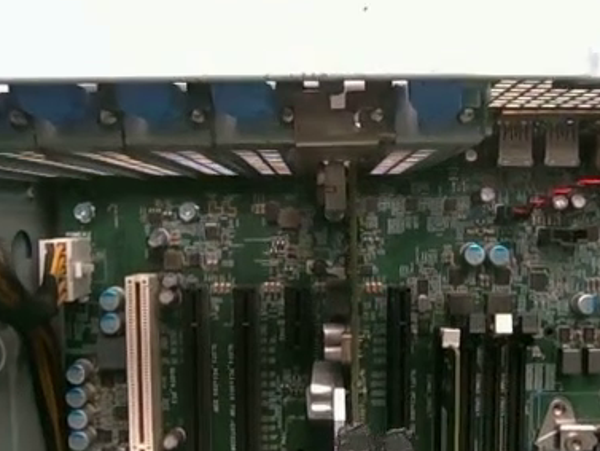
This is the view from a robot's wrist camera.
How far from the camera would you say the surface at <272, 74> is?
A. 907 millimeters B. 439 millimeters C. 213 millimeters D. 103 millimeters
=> D.
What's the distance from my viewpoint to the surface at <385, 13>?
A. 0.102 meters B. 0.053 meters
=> A.
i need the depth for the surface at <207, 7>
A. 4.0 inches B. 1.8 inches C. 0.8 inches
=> A.
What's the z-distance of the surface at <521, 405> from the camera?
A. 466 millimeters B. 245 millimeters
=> B.
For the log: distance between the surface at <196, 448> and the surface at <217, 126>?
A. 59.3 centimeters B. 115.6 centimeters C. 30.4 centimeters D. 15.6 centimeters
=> D.
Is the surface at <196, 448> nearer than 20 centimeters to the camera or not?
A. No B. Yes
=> A.
